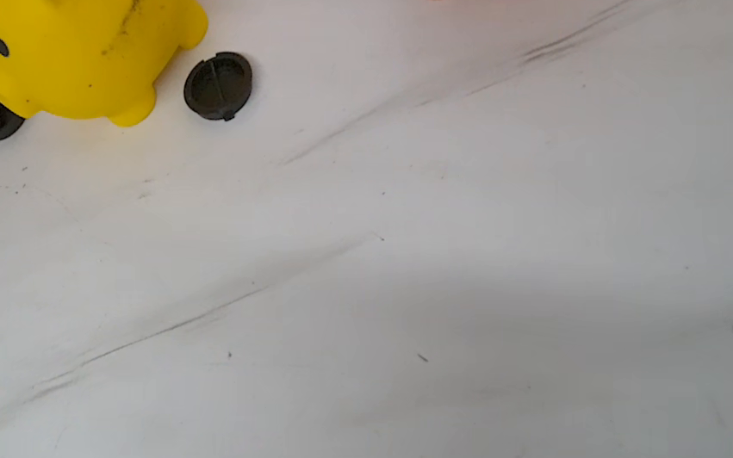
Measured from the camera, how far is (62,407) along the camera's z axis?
0.737 feet

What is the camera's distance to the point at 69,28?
0.701 feet

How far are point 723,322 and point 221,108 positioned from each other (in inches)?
8.04

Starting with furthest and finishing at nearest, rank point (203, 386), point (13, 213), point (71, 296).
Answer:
point (13, 213), point (71, 296), point (203, 386)

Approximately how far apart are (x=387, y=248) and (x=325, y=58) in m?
0.099

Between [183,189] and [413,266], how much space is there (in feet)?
0.363

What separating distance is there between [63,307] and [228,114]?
118 mm

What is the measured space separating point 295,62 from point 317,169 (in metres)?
0.059

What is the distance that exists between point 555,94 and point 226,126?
14.0 centimetres

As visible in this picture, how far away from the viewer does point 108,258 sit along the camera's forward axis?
0.253 m

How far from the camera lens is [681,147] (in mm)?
249

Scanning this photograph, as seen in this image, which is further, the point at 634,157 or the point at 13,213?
the point at 13,213

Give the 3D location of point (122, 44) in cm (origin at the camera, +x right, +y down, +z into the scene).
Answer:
(-10.5, -7.5, 23.6)

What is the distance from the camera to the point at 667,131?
0.252m

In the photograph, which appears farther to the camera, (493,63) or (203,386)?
(493,63)

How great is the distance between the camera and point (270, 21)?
302 millimetres

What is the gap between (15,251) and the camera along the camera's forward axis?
0.853 feet

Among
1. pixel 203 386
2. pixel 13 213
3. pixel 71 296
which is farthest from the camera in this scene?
pixel 13 213

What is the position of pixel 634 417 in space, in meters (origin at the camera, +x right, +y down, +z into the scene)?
(0.080, 0.056, 0.211)

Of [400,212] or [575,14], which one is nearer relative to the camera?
[400,212]

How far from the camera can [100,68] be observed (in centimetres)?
23.2

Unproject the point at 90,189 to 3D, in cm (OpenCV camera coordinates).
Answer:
(-14.0, -2.0, 27.1)

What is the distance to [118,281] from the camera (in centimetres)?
24.8
